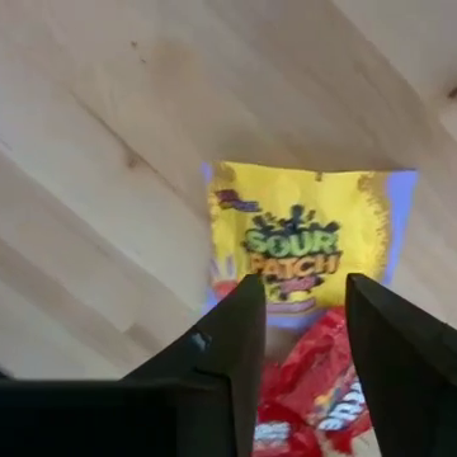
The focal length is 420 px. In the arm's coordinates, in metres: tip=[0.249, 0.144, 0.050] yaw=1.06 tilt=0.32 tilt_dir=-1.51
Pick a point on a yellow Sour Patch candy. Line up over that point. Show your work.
Yellow Sour Patch candy: at (307, 226)
Going straight down, the gripper lands at: (340, 219)
Gap right in the image ≈ -0.011 m
Gap up in the image ≈ -0.003 m
Image right, in the arm's axes = (cos(yaw), sin(yaw)) = (cos(1.06), sin(1.06)) = (0.489, 0.872)
Image up, in the arm's axes = (-sin(yaw), cos(yaw)) = (-0.872, 0.489)
Move = gap right × image right + gap up × image up = -0.011 × (0.489, 0.872) + (-0.003) × (-0.872, 0.489) = (-0.003, -0.011) m
Target = tip + move = (0.249, 0.144) + (-0.003, -0.011) = (0.246, 0.133) m
Length of the move = √((-0.003)² + (-0.011)²) = 0.011 m
Already lined up (within 0.02 m)? 0.011 < 0.02, so yes
